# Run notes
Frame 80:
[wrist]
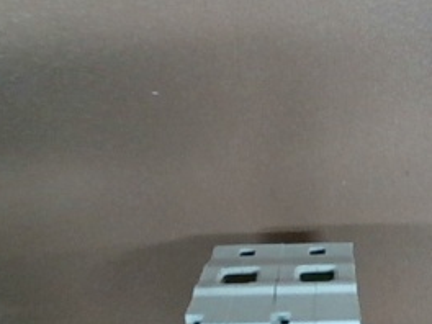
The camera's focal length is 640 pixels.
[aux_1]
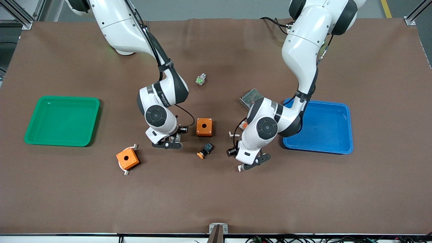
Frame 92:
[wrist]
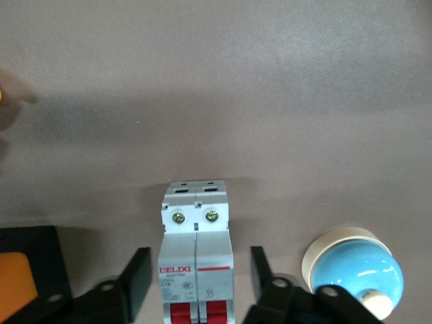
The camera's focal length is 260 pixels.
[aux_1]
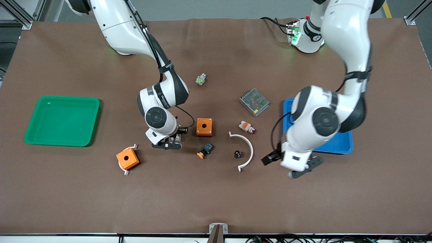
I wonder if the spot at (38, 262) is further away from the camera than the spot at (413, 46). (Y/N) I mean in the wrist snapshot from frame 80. Y
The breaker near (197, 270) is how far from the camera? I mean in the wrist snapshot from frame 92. Estimated at 122mm.
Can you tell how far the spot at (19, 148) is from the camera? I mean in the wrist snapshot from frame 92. Looks like 167mm.
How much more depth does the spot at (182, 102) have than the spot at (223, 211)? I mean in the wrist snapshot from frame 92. About 22mm.
